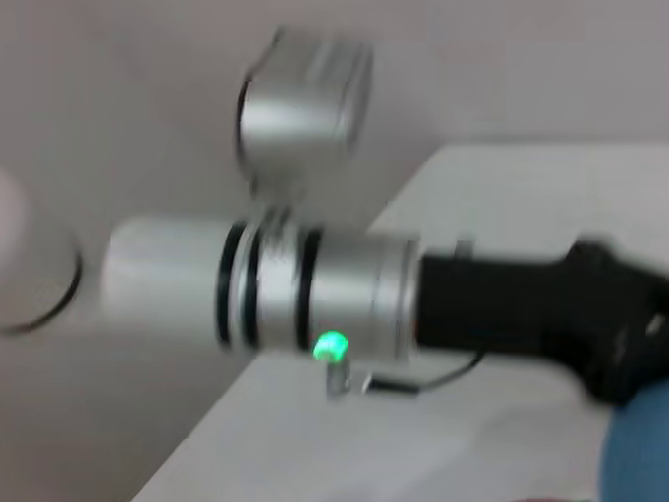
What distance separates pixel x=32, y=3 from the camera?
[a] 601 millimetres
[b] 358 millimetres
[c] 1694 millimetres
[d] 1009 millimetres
[d]
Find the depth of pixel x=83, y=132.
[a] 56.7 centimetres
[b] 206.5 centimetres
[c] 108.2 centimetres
[c]
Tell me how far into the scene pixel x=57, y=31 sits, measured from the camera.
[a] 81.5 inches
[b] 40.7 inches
[b]
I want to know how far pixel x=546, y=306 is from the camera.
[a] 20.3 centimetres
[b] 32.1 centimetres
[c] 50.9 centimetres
[b]
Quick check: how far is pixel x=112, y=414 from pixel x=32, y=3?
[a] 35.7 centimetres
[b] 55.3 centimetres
[b]
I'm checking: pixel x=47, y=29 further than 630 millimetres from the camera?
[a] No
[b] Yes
[b]
